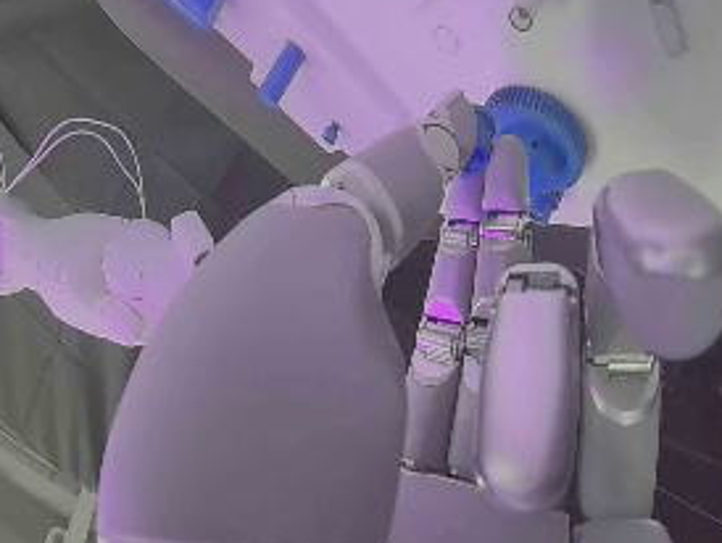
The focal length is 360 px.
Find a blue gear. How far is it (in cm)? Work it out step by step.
Position in the image: (557, 143)
Edge pixels: (520, 88), (566, 189)
Span in the image = √((566 - 520)² + (189 - 88)²) = 111 px
True span ≈ 5.1 cm
Distance from the camera = focal length × true span / span in the image = 360 × 5.1 / 111 = 16.5 cm
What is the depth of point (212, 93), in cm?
58.2
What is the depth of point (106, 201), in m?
1.021
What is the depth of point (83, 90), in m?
0.962
